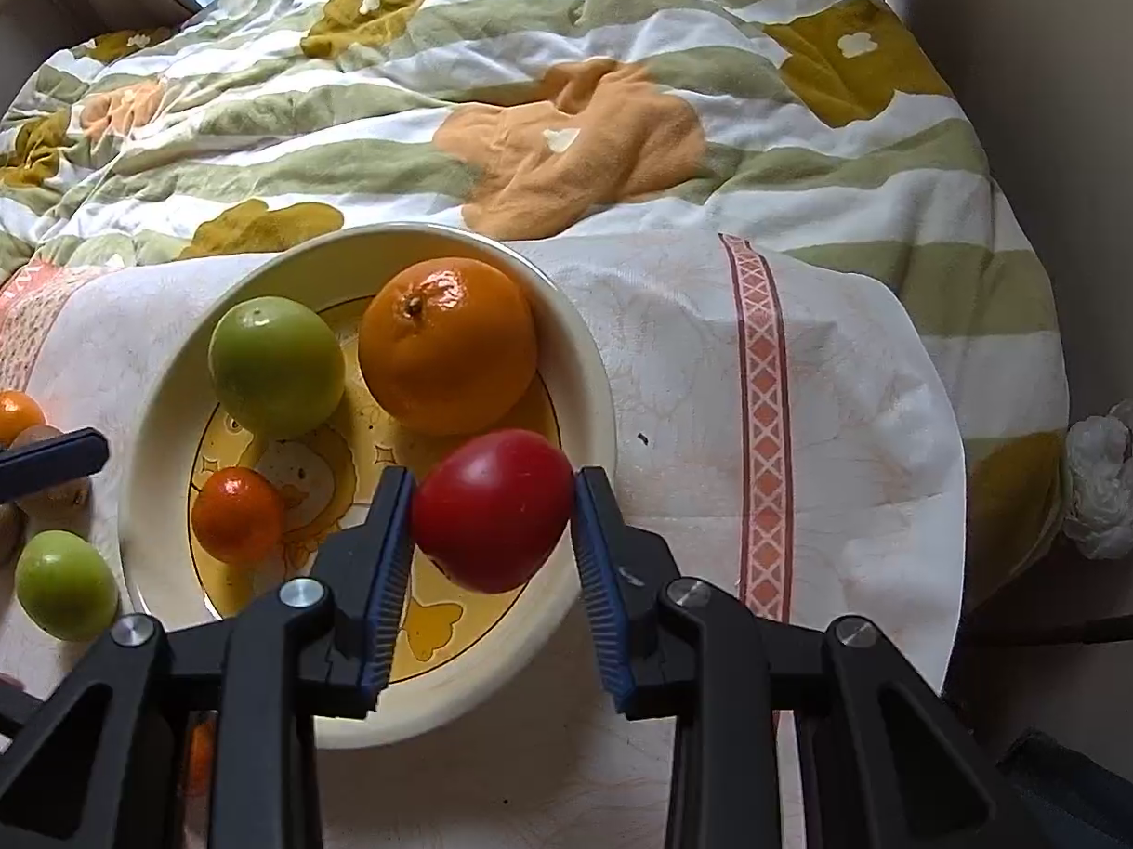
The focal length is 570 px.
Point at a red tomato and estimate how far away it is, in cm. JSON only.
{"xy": [491, 512], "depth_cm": 10.1}
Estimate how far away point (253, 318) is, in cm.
19.2
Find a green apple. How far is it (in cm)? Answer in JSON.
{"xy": [274, 357], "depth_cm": 18.8}
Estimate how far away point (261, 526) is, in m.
0.178
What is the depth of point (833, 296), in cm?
19.3
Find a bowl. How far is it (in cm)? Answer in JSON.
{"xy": [460, 646], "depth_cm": 16.1}
